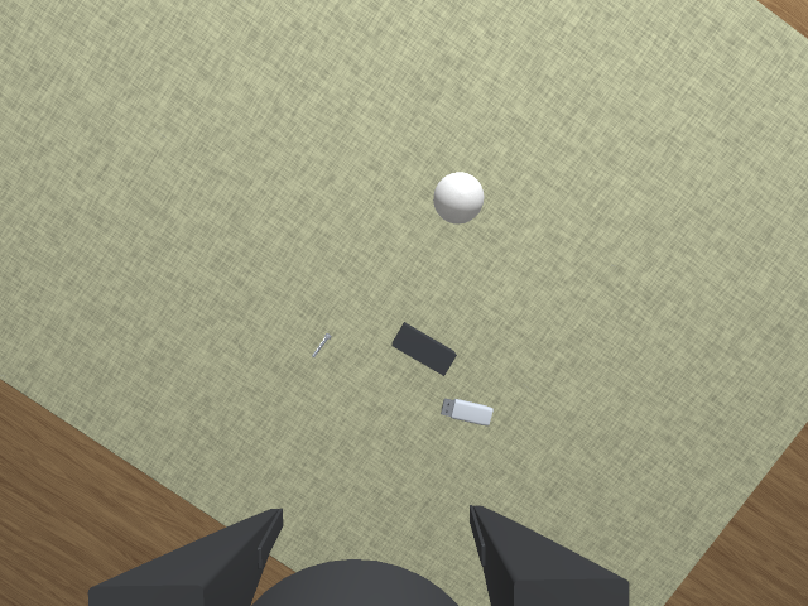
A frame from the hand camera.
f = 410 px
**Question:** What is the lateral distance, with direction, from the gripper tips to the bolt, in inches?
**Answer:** 2.1 inches left.

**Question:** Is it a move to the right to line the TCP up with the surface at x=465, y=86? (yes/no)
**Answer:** Yes.

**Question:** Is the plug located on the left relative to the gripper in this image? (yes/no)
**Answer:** No.

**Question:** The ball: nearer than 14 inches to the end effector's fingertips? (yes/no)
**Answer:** Yes.

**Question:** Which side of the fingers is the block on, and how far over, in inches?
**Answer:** 1.1 inches right.

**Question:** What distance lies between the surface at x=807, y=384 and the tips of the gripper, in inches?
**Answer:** Roughly 16.0 inches.

